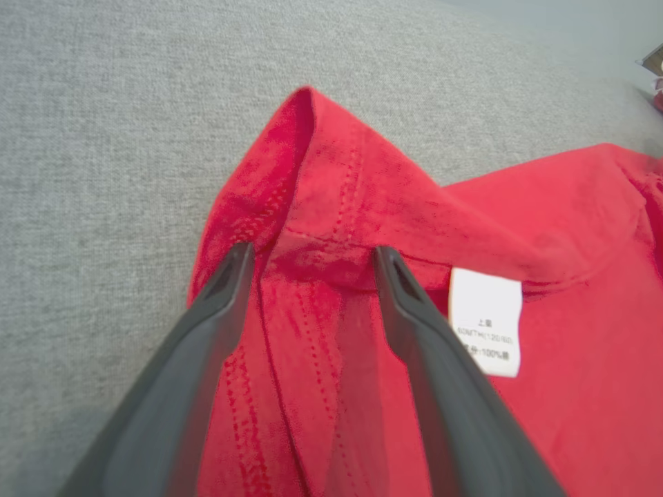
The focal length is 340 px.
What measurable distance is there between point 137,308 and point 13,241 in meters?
0.039

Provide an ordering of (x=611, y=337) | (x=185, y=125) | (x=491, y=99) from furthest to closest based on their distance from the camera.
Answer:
(x=491, y=99)
(x=611, y=337)
(x=185, y=125)

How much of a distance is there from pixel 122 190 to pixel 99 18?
0.084 metres

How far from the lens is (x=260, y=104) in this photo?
137mm

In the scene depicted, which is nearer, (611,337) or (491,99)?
(611,337)

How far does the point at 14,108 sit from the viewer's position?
0.317 ft

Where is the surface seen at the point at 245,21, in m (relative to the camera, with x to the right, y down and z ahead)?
(-0.042, -0.111, 0.156)

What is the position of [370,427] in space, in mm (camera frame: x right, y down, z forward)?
(11, 53, 102)

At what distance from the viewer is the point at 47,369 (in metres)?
0.078

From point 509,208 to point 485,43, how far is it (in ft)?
0.495

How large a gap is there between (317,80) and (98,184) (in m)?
0.106

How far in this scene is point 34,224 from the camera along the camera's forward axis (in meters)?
0.087

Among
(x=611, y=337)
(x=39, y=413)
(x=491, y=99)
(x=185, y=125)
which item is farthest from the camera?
(x=491, y=99)

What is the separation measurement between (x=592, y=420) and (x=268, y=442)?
0.127 m

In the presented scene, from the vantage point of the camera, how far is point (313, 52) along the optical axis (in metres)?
0.165

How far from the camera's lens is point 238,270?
90 mm

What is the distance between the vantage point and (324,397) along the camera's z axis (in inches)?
3.99

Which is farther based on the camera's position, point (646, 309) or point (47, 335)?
point (646, 309)

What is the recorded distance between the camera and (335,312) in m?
0.114

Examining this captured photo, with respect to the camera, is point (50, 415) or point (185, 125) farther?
point (185, 125)

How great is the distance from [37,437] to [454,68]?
0.830 ft

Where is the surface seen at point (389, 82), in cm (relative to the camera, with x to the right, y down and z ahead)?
(3.0, -8.7, 17.7)

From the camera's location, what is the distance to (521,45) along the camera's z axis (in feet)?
0.888
